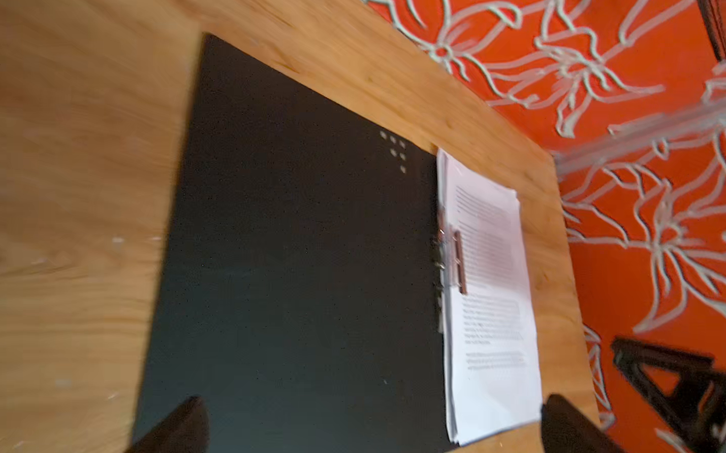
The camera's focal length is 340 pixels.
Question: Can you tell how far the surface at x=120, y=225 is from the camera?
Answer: 20.2 cm

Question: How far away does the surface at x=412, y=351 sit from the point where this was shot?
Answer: 33.3 cm

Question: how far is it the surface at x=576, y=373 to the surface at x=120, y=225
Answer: 67.7 cm

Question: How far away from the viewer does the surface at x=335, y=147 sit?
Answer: 32.3 cm

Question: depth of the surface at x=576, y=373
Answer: 58.1 cm

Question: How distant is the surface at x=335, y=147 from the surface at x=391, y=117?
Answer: 10.4 cm

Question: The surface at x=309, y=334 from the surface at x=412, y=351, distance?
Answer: 11.8 cm

